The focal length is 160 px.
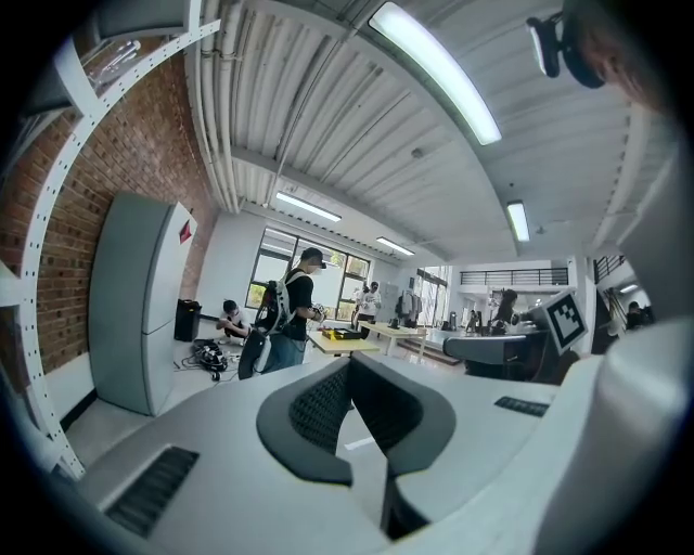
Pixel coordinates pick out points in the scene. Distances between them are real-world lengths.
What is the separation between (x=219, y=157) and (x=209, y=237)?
2026mm

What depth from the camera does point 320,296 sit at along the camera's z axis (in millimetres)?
4568

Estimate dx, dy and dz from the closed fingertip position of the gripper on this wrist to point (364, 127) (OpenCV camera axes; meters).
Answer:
(0.154, -1.590, 1.238)

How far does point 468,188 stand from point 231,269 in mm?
4664

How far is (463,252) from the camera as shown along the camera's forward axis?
3880mm

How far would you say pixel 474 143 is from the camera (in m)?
1.055

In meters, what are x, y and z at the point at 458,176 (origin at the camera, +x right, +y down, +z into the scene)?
(1.374, -1.261, 1.659)

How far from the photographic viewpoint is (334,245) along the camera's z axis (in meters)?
4.698

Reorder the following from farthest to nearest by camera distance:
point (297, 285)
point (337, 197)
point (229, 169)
point (337, 197) → point (229, 169) → point (297, 285)

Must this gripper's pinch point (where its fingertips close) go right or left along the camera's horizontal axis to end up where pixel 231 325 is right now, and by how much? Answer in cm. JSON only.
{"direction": "left", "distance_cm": 167.7}

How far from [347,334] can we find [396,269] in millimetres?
4371

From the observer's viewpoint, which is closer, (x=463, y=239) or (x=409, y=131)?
(x=409, y=131)

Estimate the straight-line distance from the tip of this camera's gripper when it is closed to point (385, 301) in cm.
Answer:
527.8

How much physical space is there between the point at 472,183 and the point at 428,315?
180.12 inches

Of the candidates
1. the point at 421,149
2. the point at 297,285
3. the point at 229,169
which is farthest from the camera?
the point at 229,169

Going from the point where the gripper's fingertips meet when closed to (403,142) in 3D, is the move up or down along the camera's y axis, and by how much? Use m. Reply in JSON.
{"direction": "up", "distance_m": 1.495}

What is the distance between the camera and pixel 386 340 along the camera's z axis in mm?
4701

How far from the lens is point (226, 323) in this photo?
196.5 centimetres

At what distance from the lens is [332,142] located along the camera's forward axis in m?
1.615

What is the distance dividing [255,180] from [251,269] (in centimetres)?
199.6

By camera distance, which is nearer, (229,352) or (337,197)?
(229,352)

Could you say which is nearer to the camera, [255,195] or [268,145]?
[268,145]

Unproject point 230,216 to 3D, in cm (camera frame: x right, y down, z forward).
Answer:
(-273.5, -137.4, 317.6)

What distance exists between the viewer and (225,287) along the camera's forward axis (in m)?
3.172

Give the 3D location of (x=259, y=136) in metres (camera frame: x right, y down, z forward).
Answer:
(-1.126, -1.763, 1.536)

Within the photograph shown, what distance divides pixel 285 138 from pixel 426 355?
507.9 centimetres

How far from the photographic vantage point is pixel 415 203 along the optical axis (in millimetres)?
2474
